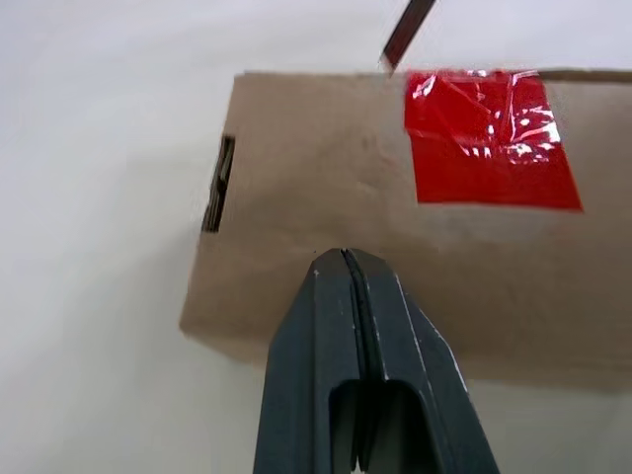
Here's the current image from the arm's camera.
**Depth-wise, the spot at pixel (398,295) or the spot at pixel (269,180): which comes first?**
spot at pixel (398,295)

**Out of the spot at pixel (388,84) and the spot at pixel (575,360), which one is the farther away?**
spot at pixel (388,84)

**What distance separates the spot at pixel (404,294) from the spot at pixel (388,84)? [centimetres]**
7.8

